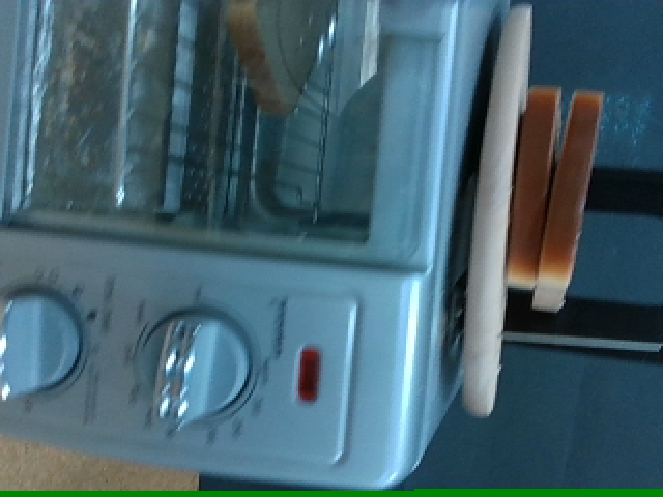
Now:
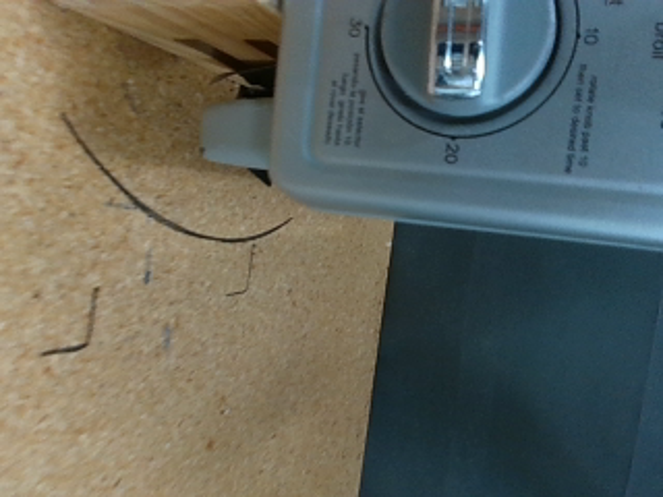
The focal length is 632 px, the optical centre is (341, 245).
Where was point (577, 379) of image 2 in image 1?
hidden
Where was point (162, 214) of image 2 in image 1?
out of view
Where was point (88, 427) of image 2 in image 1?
out of view
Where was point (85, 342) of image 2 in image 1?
out of view
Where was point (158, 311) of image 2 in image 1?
out of view
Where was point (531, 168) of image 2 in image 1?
[67, 420]
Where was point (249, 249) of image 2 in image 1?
hidden
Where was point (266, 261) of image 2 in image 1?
hidden
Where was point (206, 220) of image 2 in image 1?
out of view
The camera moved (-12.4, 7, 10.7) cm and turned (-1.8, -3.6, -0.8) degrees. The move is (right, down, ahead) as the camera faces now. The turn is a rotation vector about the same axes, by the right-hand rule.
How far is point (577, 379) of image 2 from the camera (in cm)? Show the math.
Match in image 1: hidden, so can't triangulate
Estimated depth ≈ 45.8 cm
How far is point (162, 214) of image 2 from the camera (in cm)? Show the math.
Match in image 1: out of view, so can't triangulate
Estimated depth ≈ 23.0 cm
